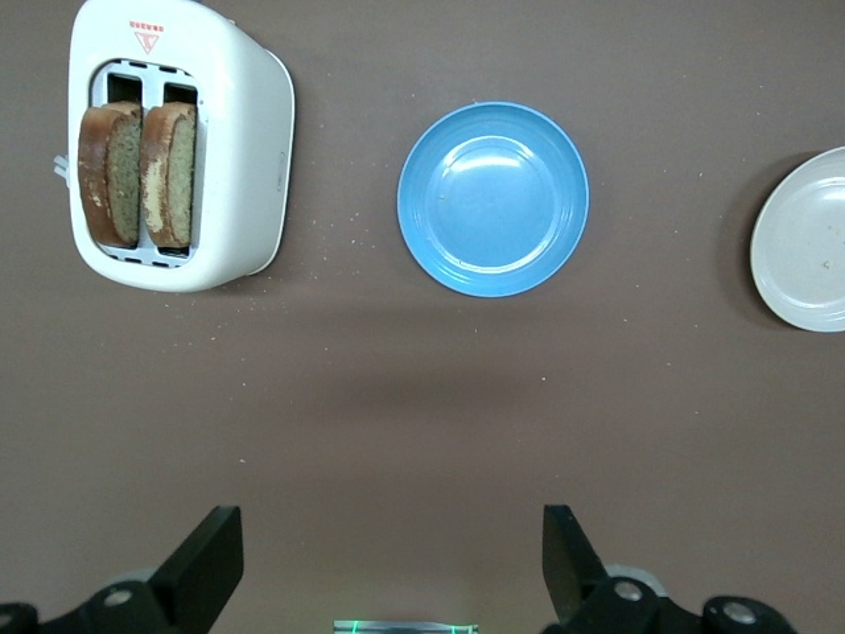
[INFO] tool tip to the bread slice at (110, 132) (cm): 34.0
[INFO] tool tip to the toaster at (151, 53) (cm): 38.2
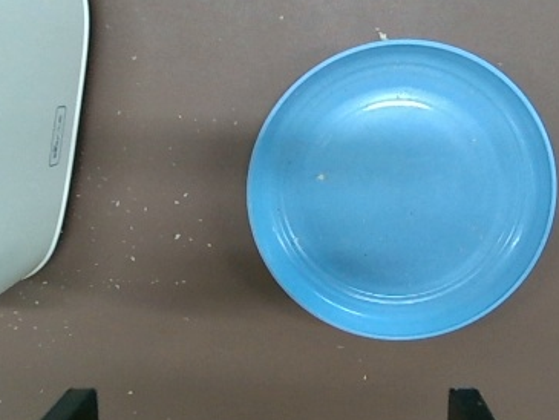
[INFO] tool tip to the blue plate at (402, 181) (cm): 25.2
